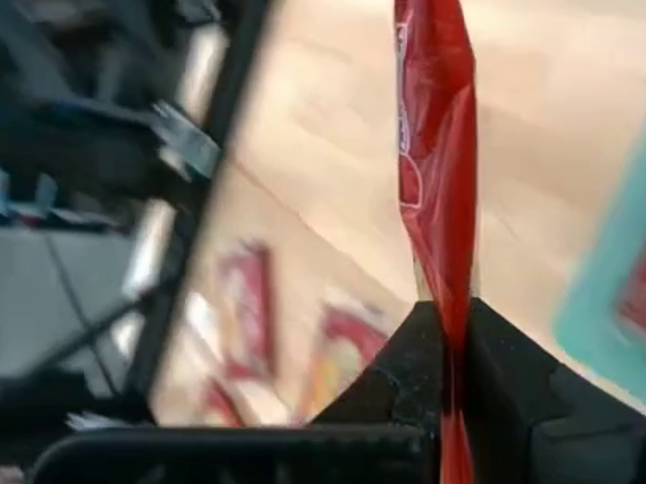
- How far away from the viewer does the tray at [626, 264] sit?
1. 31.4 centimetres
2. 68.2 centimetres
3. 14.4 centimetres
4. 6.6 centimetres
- 1. 31.4 centimetres
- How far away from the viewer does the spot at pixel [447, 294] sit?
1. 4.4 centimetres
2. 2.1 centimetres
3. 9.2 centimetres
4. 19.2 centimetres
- 3. 9.2 centimetres
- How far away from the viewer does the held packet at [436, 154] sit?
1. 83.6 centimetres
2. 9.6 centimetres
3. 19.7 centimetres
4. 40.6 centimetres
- 2. 9.6 centimetres
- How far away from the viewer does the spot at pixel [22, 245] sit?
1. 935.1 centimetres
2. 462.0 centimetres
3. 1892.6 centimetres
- 2. 462.0 centimetres
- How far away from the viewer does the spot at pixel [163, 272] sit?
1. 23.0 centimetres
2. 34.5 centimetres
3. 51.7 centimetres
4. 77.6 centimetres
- 4. 77.6 centimetres
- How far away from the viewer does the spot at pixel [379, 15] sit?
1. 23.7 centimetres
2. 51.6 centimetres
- 2. 51.6 centimetres
